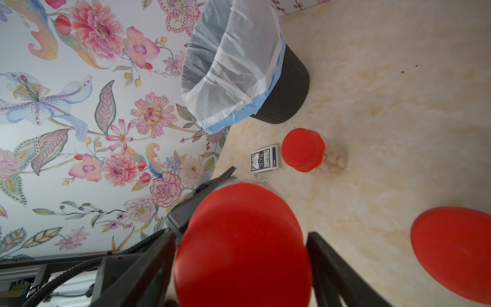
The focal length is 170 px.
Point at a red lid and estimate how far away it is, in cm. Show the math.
Location: (302, 146)
Edge pixels: (282, 144), (323, 154)
Size in pixels = sqrt((323 - 282)^2 + (154 - 144)^2) = 42 px
True size ≈ 7.1 cm
Depth = focal length * true size / size in pixels = 170 * 7.1 / 42 = 28.7 cm
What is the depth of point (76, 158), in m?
0.551
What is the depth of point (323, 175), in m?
0.378
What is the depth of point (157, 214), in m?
0.762
